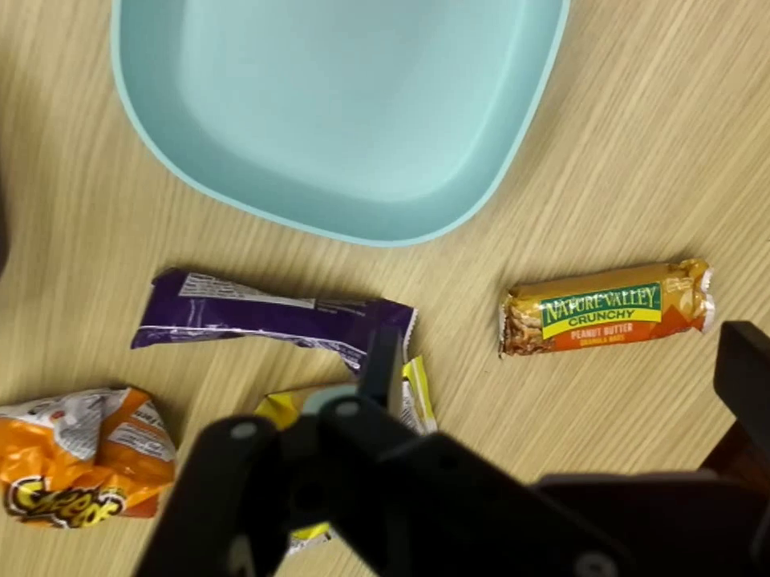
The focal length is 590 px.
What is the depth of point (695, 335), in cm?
36.2
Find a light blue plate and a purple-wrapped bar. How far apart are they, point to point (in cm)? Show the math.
Light blue plate: pixel (335, 110), depth ≈ 29.5 cm
Purple-wrapped bar: pixel (204, 307), depth ≈ 30.3 cm
Difference across the image ≈ 12.1 cm
Depth difference = 30.3 - 29.5 = 0.8 cm
Distance = √(difference across the image² + depth difference²) = √(12.1² + 0.8²) = 12.1 cm
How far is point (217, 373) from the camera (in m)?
0.355
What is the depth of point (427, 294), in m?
0.341
